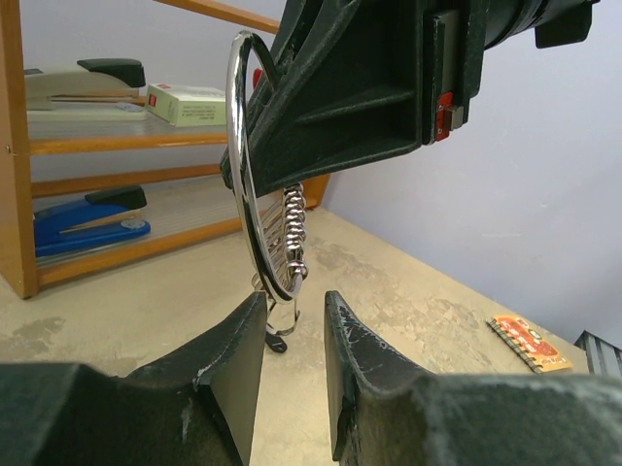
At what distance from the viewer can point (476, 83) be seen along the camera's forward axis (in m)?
0.151

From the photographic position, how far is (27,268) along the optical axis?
339 mm

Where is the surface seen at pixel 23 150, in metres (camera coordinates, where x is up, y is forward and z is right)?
(0.066, 0.289, -0.226)

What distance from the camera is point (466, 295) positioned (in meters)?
0.636

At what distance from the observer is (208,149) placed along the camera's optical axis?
2.381 ft

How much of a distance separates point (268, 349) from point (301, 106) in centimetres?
31.6

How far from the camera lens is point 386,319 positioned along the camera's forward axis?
51.2 cm

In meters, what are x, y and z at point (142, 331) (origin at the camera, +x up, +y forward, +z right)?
(-0.094, 0.372, -0.172)

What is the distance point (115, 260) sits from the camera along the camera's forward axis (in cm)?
42.1

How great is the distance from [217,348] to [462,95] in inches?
5.15

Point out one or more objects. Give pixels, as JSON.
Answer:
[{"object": "keyring", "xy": [236, 136]}]

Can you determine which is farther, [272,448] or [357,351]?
[272,448]

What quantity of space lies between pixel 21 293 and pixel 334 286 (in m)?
0.359

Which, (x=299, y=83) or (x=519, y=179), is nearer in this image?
(x=299, y=83)

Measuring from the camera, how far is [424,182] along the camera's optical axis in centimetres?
68.5

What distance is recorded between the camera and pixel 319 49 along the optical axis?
12.9 cm

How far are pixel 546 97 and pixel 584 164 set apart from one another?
0.116 meters

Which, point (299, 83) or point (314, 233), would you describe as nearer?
point (299, 83)
